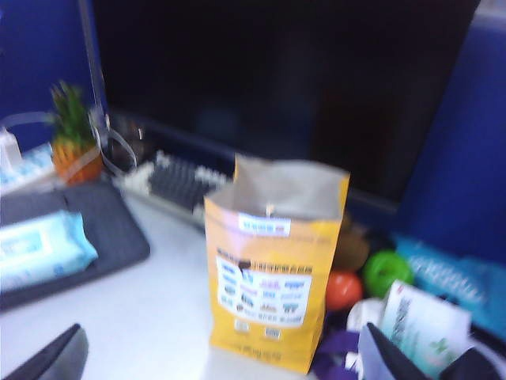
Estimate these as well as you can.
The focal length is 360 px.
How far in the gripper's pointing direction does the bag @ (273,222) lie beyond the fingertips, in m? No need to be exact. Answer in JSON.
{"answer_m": 0.23}

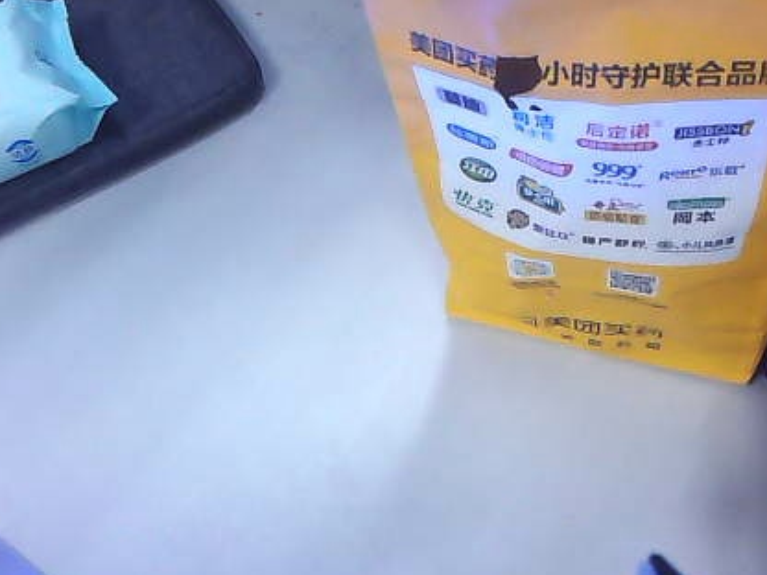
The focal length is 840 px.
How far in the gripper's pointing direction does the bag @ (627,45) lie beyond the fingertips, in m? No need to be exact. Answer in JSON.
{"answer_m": 0.17}

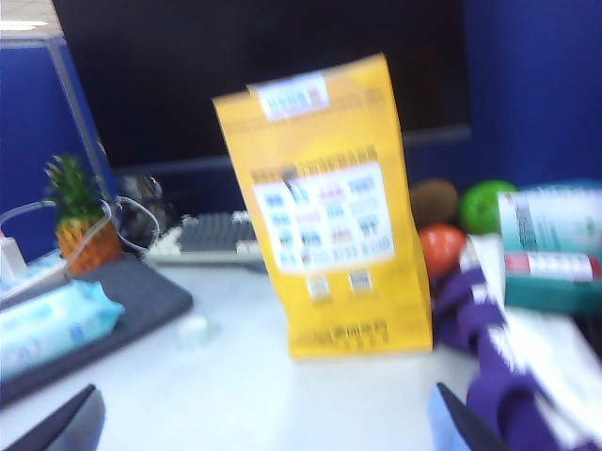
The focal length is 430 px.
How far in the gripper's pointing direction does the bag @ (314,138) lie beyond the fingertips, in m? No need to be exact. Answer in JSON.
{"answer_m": 0.28}

